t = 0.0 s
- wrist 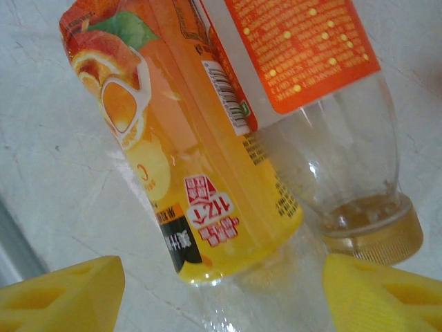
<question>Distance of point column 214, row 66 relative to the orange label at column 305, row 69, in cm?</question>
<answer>3.7 centimetres</answer>
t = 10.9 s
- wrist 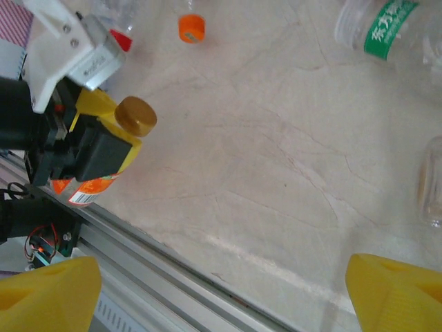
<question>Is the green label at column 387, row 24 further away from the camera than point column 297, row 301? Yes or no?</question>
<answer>No</answer>
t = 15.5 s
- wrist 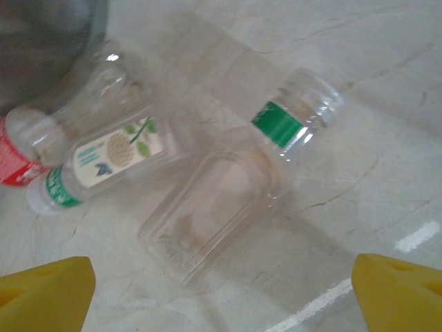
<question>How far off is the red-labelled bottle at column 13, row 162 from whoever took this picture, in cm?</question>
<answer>23.3 centimetres</answer>
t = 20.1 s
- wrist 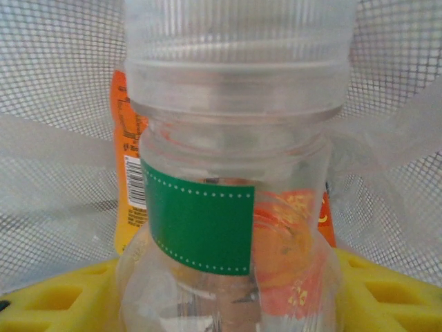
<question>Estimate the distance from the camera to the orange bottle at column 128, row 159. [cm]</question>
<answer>15.6 centimetres</answer>
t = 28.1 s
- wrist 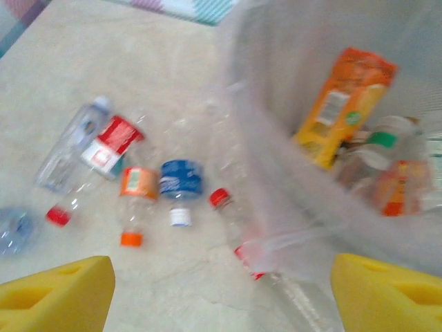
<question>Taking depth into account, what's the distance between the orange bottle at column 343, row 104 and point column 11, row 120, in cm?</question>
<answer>60.7 centimetres</answer>
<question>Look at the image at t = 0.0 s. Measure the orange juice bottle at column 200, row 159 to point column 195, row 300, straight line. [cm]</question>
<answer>10.4 centimetres</answer>
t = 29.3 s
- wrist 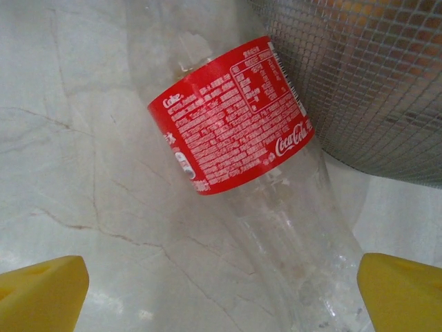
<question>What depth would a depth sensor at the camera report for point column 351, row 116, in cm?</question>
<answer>11.8 centimetres</answer>
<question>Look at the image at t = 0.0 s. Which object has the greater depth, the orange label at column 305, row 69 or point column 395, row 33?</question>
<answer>Point column 395, row 33</answer>
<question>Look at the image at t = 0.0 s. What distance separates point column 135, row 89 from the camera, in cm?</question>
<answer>10.1 centimetres</answer>
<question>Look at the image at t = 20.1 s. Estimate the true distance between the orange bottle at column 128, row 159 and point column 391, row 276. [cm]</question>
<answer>13.4 centimetres</answer>
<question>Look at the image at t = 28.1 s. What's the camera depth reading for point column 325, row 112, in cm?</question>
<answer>29.0 centimetres</answer>
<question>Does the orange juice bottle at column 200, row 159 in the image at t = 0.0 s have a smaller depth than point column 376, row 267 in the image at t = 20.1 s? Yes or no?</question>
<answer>No</answer>
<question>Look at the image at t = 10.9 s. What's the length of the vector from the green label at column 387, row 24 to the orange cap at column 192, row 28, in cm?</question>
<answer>19.2 centimetres</answer>
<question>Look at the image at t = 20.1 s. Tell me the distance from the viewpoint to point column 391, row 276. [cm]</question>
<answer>7.1 centimetres</answer>
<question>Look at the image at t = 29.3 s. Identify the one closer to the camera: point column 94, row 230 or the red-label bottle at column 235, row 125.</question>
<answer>The red-label bottle at column 235, row 125</answer>
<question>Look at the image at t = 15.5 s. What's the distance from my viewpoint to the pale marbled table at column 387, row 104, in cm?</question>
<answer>19.0 centimetres</answer>
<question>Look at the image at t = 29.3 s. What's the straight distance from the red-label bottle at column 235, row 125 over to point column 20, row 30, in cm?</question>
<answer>12.1 centimetres</answer>
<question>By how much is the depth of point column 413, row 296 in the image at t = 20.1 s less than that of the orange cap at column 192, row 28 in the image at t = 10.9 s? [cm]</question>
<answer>23.7 centimetres</answer>
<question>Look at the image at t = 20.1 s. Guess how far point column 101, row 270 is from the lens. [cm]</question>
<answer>7.8 centimetres</answer>
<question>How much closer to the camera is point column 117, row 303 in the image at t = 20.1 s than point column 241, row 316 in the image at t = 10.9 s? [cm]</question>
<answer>20.7 centimetres</answer>
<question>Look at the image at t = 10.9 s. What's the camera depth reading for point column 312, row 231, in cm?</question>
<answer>24.7 centimetres</answer>
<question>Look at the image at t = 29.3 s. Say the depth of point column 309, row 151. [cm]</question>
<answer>11.8 centimetres</answer>
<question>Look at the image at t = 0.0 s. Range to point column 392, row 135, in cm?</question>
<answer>14.4 centimetres</answer>
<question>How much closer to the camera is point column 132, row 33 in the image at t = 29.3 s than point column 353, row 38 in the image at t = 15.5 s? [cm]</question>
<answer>5.1 centimetres</answer>
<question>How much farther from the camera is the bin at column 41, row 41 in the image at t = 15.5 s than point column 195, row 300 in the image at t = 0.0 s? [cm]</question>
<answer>5.5 centimetres</answer>
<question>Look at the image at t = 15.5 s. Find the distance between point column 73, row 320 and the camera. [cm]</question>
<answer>8.2 centimetres</answer>
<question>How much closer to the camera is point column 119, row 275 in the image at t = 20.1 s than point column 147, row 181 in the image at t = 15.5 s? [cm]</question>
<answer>17.8 centimetres</answer>
